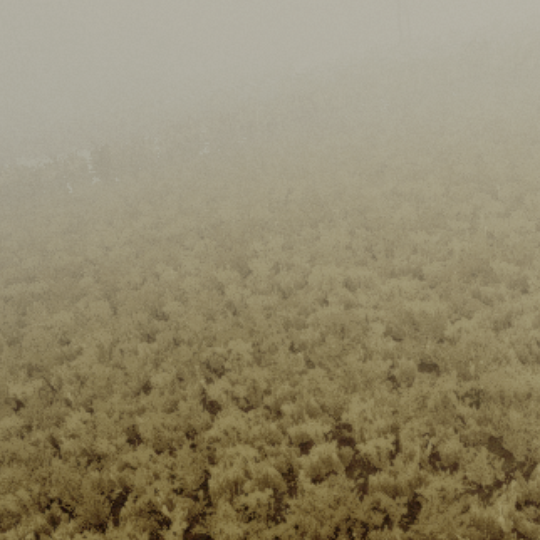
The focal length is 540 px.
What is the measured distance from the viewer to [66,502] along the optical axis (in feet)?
21.8

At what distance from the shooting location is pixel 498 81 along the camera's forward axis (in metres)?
25.8

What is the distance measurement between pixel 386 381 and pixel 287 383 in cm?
144

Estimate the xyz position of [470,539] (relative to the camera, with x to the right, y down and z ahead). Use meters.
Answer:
(1.96, 2.64, 5.13)

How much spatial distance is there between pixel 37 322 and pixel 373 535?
8975 millimetres

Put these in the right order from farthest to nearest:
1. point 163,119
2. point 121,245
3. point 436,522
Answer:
point 163,119 > point 121,245 > point 436,522

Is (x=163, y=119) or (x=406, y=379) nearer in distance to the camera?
(x=406, y=379)

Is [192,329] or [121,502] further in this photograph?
[192,329]

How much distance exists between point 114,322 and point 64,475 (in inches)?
170

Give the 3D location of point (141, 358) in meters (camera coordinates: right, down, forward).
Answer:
(-2.23, 1.54, 9.12)

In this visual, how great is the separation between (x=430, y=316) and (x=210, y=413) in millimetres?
3756

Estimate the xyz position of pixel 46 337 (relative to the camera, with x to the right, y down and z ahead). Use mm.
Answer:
(-4528, 1388, 10618)

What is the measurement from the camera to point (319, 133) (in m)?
24.7

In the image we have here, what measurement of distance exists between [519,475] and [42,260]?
1439 cm

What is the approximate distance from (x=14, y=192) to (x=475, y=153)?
20641 millimetres

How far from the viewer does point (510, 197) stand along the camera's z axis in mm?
12548

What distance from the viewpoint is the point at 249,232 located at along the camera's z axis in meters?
14.3

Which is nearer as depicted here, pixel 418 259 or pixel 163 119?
pixel 418 259

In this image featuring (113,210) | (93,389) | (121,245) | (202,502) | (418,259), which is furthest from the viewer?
(113,210)

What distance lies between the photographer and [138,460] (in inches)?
273

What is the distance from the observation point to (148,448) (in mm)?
6866

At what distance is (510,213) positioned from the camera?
41.4 feet

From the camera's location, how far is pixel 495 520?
17.0 feet
